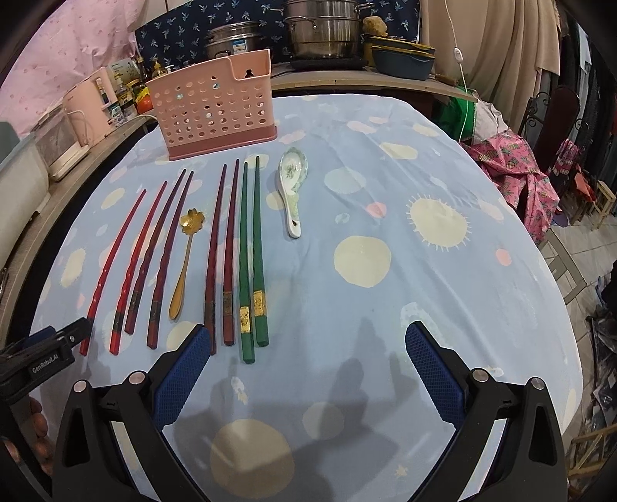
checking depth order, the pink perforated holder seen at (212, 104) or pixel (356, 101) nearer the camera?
The pink perforated holder seen at (212, 104) is closest.
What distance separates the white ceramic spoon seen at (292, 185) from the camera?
It's 0.244 m away.
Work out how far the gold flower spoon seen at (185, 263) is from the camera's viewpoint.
0.195 m from the camera.
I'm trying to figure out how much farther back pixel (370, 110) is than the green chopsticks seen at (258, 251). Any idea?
0.197 m, approximately.
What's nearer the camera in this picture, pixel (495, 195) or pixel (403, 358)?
Pixel (403, 358), by the look of it.
